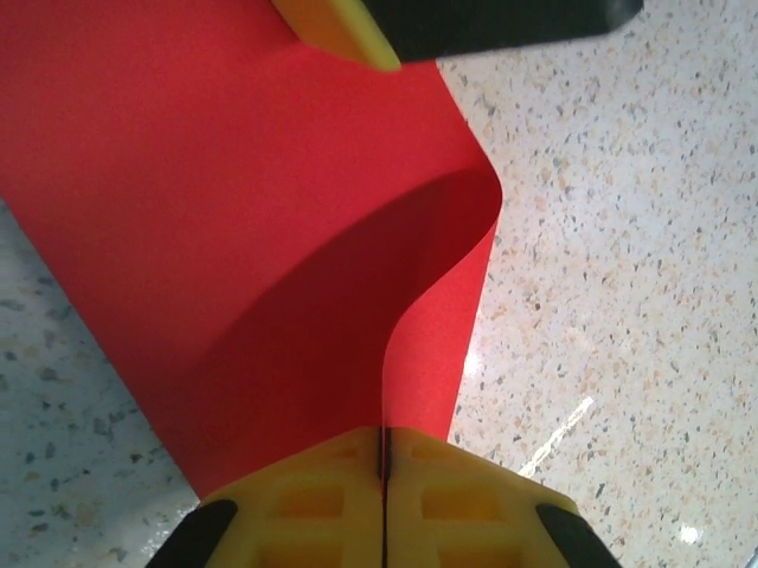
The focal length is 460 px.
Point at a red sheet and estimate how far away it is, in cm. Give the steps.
Position in the image: (258, 212)
Endpoints: (37, 247), (489, 247)
Apparent size = 489 - 37 = 452 px
Real size ≈ 10.5 cm
Depth = focal length × real size / apparent size = 460 × 10.5 / 452 = 10.7 cm
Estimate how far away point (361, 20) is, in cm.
7.5
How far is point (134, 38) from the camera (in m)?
0.09
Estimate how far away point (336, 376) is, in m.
0.11
